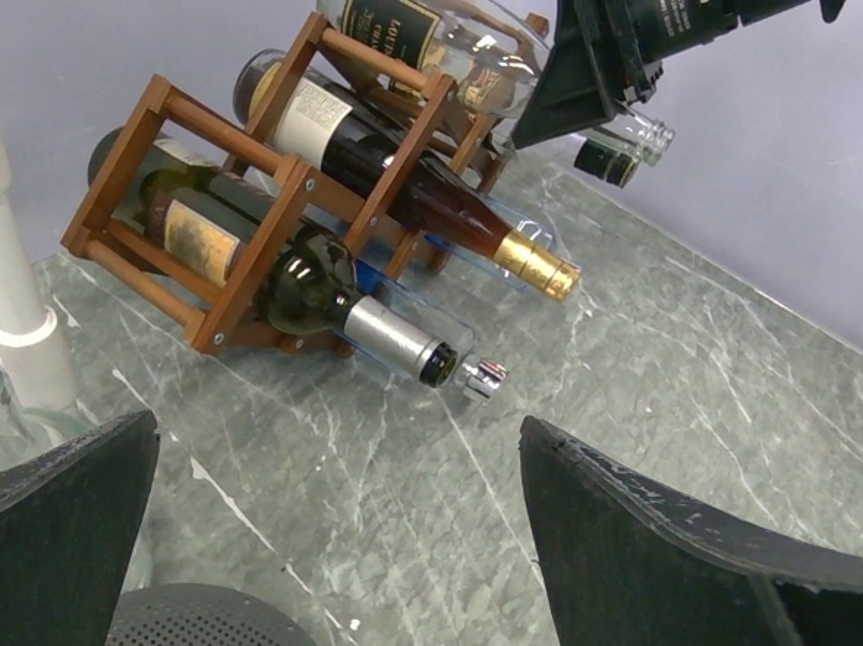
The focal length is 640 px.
In this image, should the gripper shift left or right to narrow the gap between itself and the wine rack at column 101, row 240?
[a] left [b] right
=> [a] left
Which way, right or left, must a person slide the dark green bottle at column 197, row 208 in this image to put it in line with the gripper?
[a] left [b] right
=> [b] right
After the gripper moves 50 centimetres in its pointing direction, are the fingertips short of the point level with the wine rack at column 101, row 240?
[a] Yes [b] No
=> [b] No
